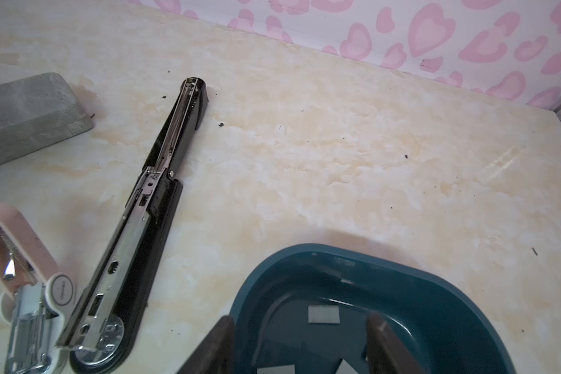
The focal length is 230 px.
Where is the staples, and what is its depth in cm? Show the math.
Location: (323, 314)
Opposite edges: (308, 314), (339, 314)
Apparent span = 339 - 308 = 31 px
True span ≈ 2.6 cm
Distance from the camera = focal length × true span / apparent span = 230 × 2.6 / 31 = 19.3 cm
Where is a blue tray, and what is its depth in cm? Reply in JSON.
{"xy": [415, 274], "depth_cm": 15.1}
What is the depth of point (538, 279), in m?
0.235
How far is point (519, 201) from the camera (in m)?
0.288
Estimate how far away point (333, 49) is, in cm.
45.0
